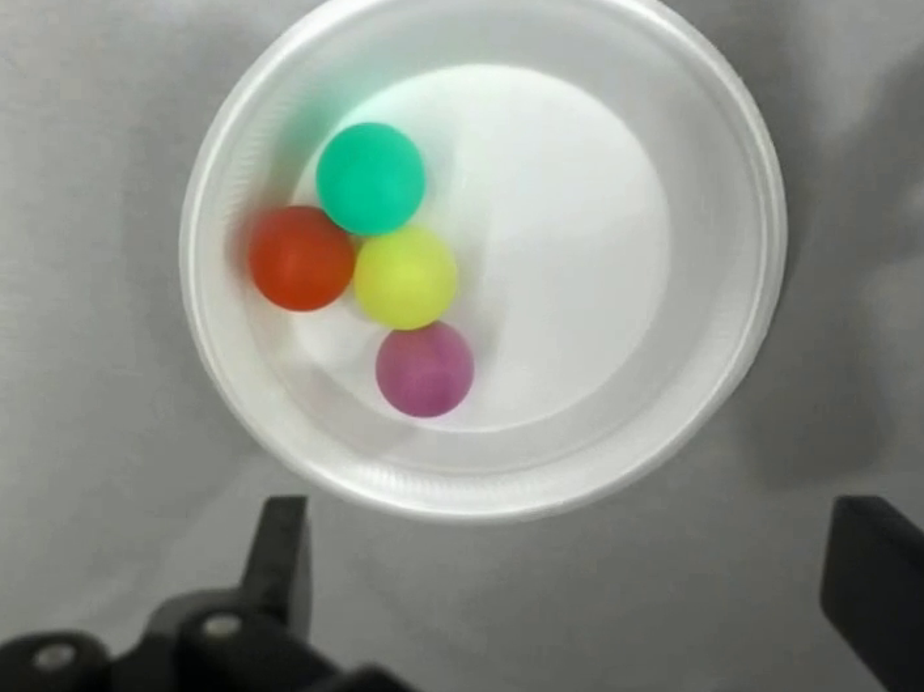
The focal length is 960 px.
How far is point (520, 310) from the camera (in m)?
0.388
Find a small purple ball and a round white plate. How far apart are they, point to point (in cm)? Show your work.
Small purple ball: at (426, 366), depth ~ 36.4 cm
Round white plate: at (584, 225), depth ~ 36.9 cm
Gap across the image ~ 8.2 cm
Depth gap = 36.9 - 36.4 = 0.5 cm
Total distance = sqrt(gap across the image**2 + depth gap**2) = sqrt(8.2**2 + 0.5**2) = 8.2 cm
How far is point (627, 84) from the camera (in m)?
0.332
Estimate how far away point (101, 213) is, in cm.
37.0
